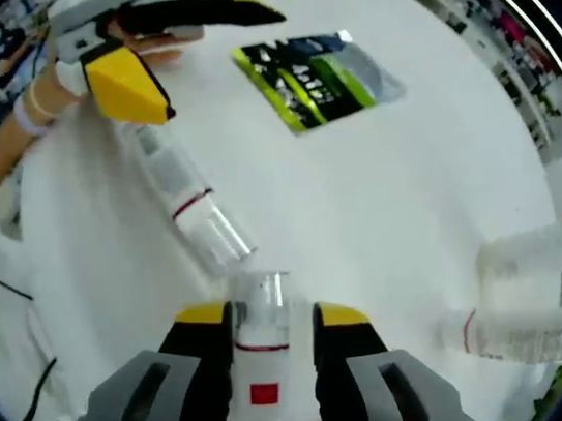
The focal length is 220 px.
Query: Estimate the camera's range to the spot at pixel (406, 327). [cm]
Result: 13.5 cm.
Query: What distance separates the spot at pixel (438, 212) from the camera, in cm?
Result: 16.3 cm.
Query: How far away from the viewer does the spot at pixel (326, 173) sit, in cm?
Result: 15.5 cm.
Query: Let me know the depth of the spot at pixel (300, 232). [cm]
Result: 14.2 cm.
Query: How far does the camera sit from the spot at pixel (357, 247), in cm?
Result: 14.5 cm.
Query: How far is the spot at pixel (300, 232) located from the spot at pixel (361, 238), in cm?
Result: 4.5 cm.
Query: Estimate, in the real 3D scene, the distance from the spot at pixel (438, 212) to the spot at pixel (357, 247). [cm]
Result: 9.5 cm.
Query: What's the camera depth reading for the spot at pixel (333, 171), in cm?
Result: 15.6 cm.
